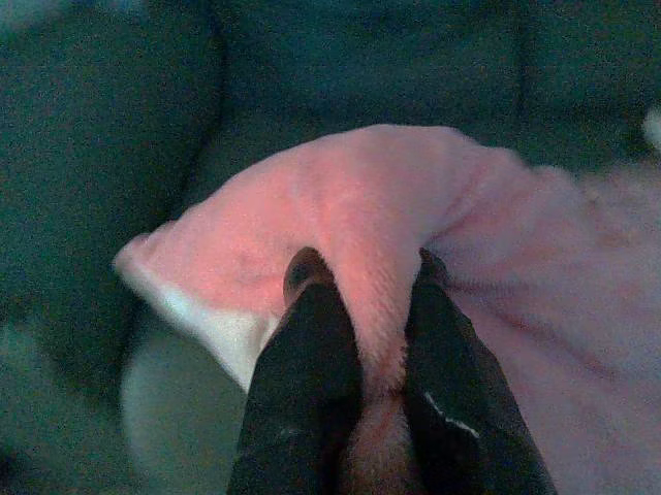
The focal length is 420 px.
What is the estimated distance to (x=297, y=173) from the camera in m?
0.105

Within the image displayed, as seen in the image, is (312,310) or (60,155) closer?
(312,310)

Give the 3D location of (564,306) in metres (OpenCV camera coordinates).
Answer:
(0.057, 0.014, 0.103)

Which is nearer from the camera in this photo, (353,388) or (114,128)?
(353,388)

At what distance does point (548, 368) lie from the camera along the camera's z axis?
0.092 meters

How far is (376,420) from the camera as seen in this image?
0.059m

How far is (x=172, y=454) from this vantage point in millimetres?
302

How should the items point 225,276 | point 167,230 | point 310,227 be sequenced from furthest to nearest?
point 167,230
point 225,276
point 310,227

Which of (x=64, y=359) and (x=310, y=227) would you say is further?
(x=64, y=359)

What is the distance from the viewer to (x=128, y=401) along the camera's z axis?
0.965 ft

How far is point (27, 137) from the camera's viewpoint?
272mm

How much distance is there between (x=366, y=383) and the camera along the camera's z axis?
6.1 centimetres

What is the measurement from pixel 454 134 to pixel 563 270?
5.0cm

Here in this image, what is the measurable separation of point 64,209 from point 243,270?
204 mm

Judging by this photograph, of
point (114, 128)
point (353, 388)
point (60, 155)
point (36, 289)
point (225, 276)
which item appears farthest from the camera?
point (114, 128)

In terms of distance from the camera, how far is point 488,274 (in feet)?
0.352

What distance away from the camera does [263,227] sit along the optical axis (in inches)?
4.30

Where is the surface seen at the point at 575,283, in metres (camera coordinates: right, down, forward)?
(0.063, 0.009, 0.108)

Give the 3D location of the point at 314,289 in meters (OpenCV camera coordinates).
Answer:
(-0.003, 0.007, 0.068)

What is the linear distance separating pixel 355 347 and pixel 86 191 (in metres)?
0.281

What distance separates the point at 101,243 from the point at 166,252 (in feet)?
0.501

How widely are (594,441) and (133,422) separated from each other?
0.306 m

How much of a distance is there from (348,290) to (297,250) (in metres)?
0.029
